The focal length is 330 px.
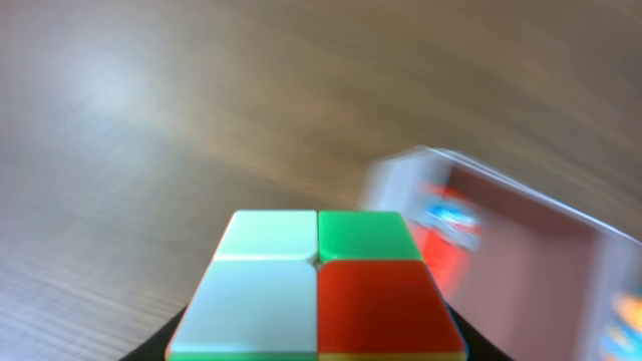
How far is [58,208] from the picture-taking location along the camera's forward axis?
25.2cm

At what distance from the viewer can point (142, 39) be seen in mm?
276

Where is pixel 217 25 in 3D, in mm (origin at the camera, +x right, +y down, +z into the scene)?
(-94, -140, 291)

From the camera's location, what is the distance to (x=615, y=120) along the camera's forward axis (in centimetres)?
39.3

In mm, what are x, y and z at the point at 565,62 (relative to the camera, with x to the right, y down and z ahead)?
(288, -141, 381)

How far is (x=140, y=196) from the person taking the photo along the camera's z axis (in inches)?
10.48

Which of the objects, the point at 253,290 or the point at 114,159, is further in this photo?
the point at 114,159

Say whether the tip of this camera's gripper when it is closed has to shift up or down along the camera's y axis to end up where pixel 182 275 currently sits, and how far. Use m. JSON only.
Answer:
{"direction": "down", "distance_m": 0.044}

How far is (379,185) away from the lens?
1.029ft

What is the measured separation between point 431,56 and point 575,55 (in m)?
0.195

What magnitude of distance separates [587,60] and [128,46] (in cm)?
49.9

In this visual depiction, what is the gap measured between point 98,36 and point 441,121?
12.70 inches

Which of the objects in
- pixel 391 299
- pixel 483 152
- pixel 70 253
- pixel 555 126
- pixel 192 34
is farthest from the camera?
pixel 555 126

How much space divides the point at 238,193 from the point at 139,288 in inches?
4.29

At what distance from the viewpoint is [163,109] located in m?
0.275

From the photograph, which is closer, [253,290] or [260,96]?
[253,290]

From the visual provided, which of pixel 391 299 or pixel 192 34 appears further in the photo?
pixel 192 34

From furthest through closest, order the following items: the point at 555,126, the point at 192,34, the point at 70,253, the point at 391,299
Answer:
the point at 555,126
the point at 192,34
the point at 70,253
the point at 391,299

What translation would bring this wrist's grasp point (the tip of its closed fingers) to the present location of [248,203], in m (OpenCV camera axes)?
(-0.064, -0.015, 0.190)

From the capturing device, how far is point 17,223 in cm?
24.5

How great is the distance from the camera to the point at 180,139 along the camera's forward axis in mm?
276

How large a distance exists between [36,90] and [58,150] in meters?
0.051

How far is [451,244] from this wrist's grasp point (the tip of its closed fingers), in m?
0.199

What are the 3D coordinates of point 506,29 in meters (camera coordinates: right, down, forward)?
(0.208, -0.172, 0.365)

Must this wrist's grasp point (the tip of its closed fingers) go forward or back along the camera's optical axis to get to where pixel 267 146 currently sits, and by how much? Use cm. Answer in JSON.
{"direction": "forward", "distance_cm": 19.7}

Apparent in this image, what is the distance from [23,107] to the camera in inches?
9.92

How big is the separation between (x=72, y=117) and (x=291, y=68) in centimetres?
18.6
